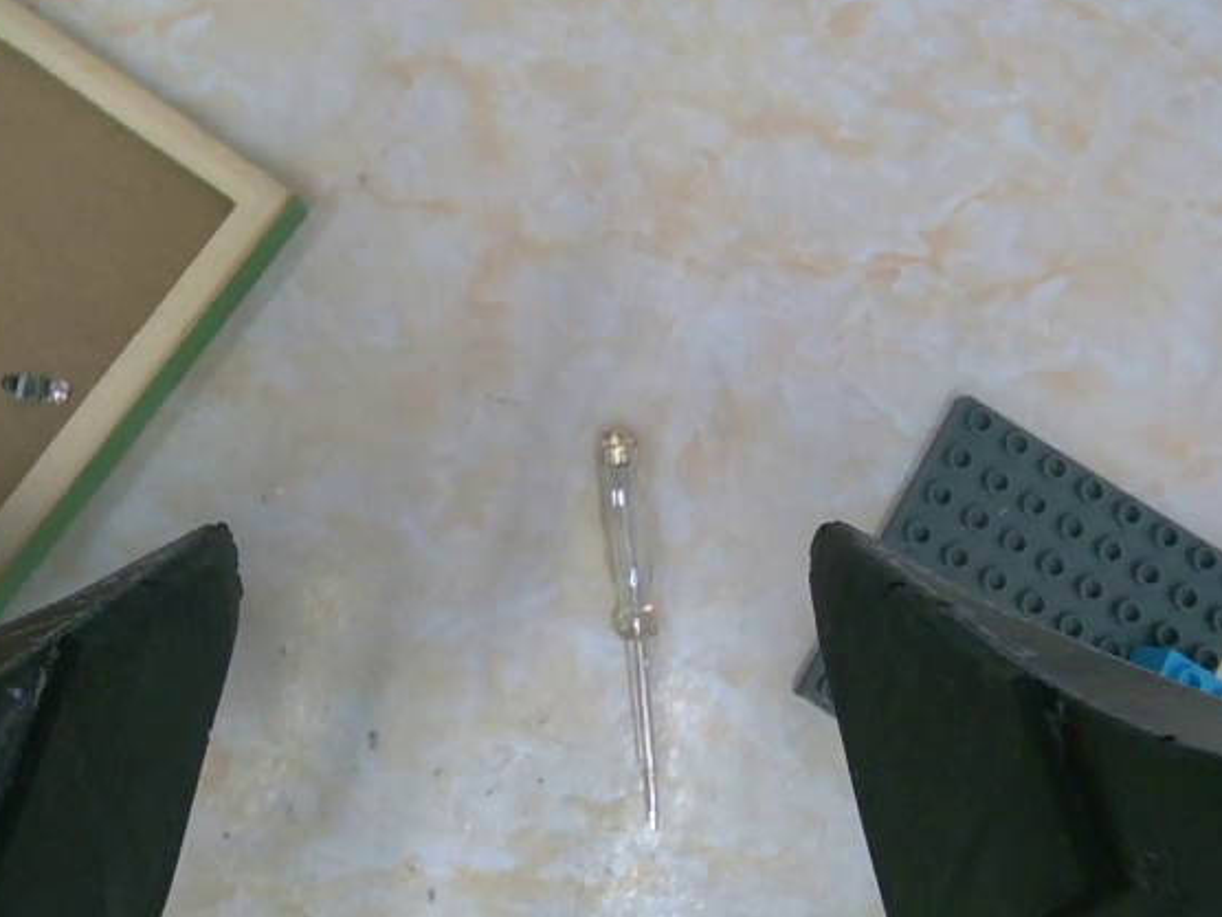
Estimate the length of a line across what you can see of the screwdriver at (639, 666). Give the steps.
True size ≈ 13.9 cm
Endpoints: (613, 429), (657, 820)
Size in the image = √((657 − 613)² + (820 − 429)²) = 393 px
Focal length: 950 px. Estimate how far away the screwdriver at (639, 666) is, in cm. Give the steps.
Depth = focal length × true size / size in the image = 950 × 13.9 / 393 = 33.6 cm
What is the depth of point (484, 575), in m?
0.34
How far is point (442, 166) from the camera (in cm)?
36.6
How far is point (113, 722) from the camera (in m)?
0.10
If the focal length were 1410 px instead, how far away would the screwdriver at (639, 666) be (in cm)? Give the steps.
Depth = focal length × true size / size in the image = 1410 × 13.9 / 393 = 49.9 cm
